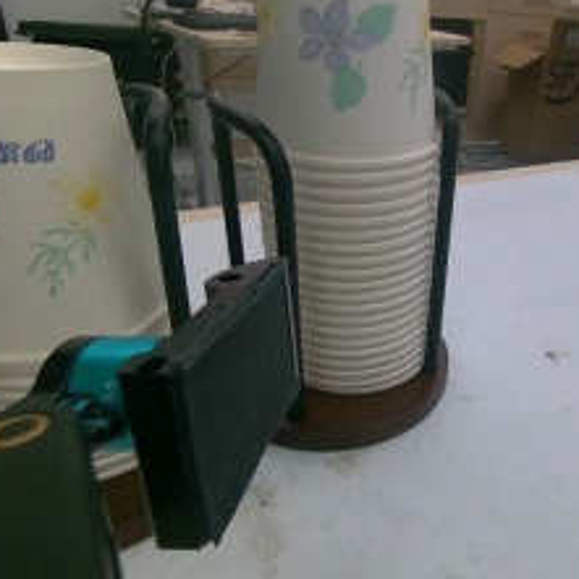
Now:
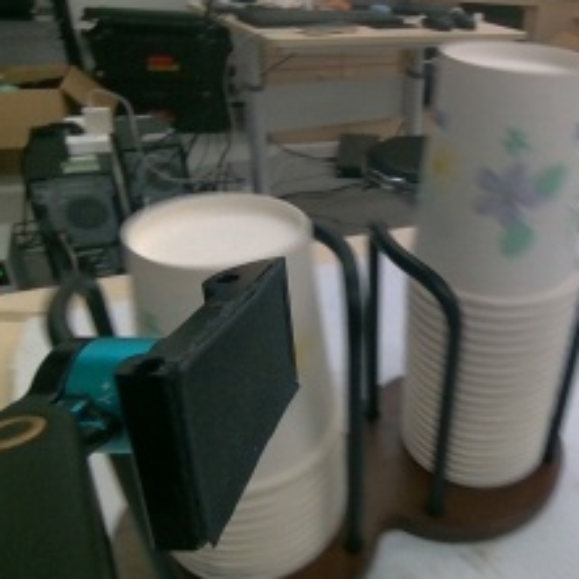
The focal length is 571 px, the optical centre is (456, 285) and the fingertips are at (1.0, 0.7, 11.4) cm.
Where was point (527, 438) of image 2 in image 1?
[396, 338]
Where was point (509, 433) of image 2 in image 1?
[371, 328]
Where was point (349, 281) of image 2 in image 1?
[153, 127]
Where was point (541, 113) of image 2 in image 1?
out of view
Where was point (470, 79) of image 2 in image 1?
out of view
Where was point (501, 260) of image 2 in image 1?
[333, 112]
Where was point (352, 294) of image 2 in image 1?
[153, 139]
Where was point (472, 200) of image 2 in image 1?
[298, 46]
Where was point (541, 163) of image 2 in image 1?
out of view
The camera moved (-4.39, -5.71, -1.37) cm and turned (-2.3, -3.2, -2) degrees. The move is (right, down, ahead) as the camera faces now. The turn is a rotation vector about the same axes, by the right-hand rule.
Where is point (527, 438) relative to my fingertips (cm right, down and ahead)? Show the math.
In image 1: (396, 338)
Lens distortion: small
With the camera's turn undone = (396, 338) rotated by (2.3, 3.2, 2) degrees = (427, 313)
Parallax in y = 313 - 438 = -125 px
Pixels from centre = 313 - 285 = 28 px
Depth = (focal length * move down - pixels from centre * move ahead) / parallax = (571 * (-5.71) - 28 * (-1.37)) / (-125) = (-3260.41 - (-38.36)) / (-125) = -3222.05 / (-125) = 25.8 cm
Right of the camera = (x - centre x) * depth / focal length = (527 - 456) * 25.8 / 571 = 3.2 cm
Down from the camera = (y - centre y) * depth / focal length = (438 - 285) * 25.8 / 571 = 6.9 cm
From the fingertips = (right, down, depth) - fingertips = (3.2, 6.9, 25.8) - (1.0, 0.7, 11.4) = (2.2, 6.2, 14.4) cm
Would the fingertips close on that exact spot? no
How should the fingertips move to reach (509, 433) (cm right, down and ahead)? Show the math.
In image 1: (371, 328)
Lens distortion: small
With the camera's turn undone = (371, 328) rotated by (2.3, 3.2, 2) degrees = (402, 302)
Parallax in y = 302 - 433 = -131 px
Pixels from centre = 302 - 285 = 17 px
Depth = (focal length * move down - pixels from centre * move ahead) / parallax = (571 * (-5.71) - 17 * (-1.37)) / (-131) = (-3260.41 - (-23.29)) / (-131) = -3237.12 / (-131) = 24.7 cm
Right of the camera = (x - centre x) * depth / focal length = (509 - 456) * 24.7 / 571 = 2.3 cm
Down from the camera = (y - centre y) * depth / focal length = (433 - 285) * 24.7 / 571 = 6.4 cm
From the fingertips = (right, down, depth) - fingertips = (2.3, 6.4, 24.7) - (1.0, 0.7, 11.4) = (1.3, 5.7, 13.3) cm
Would the fingertips close on that exact spot? no
